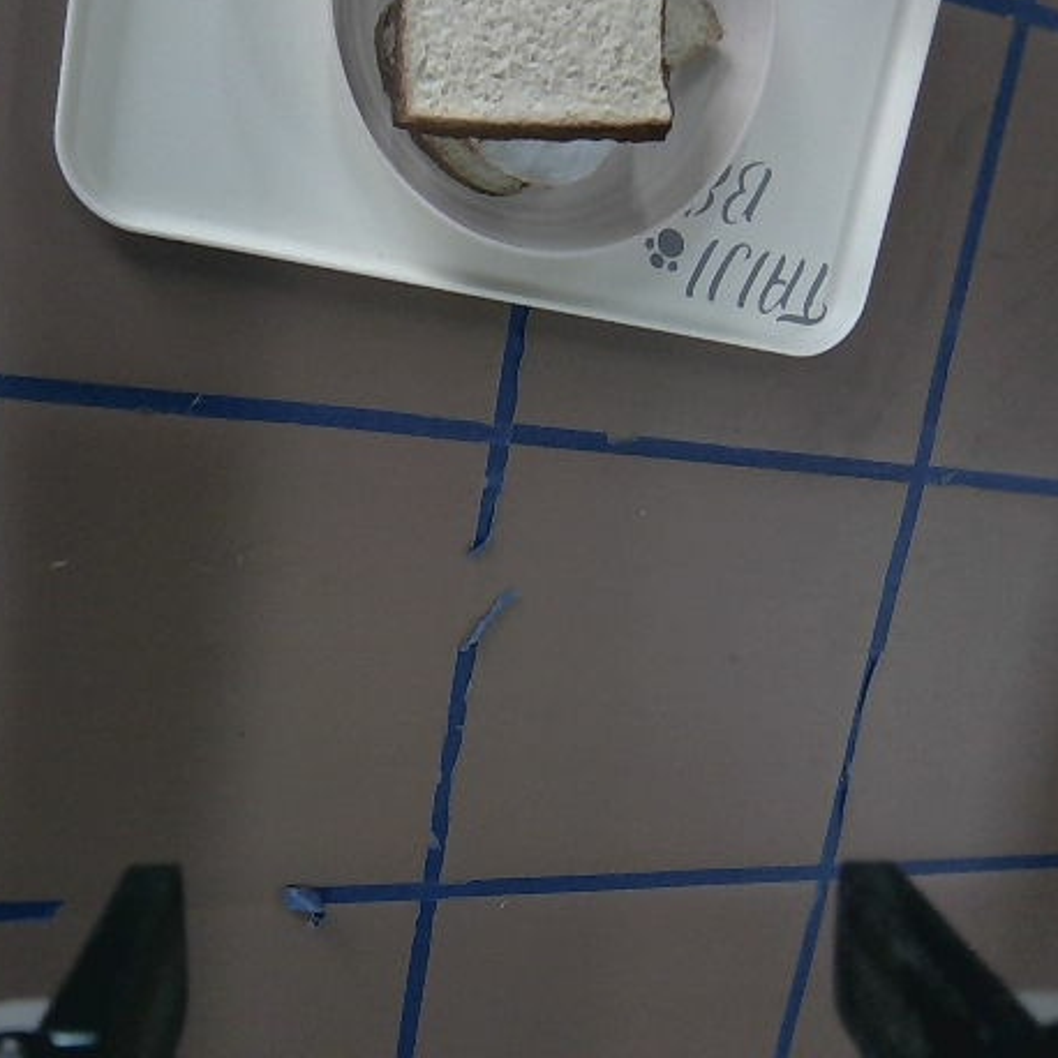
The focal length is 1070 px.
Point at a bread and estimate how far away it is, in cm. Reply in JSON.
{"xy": [520, 42], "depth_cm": 40.5}
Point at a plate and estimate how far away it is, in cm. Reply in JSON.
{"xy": [645, 181], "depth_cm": 48.0}
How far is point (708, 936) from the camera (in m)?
0.602
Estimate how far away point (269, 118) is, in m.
0.429
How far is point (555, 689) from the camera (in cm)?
53.2
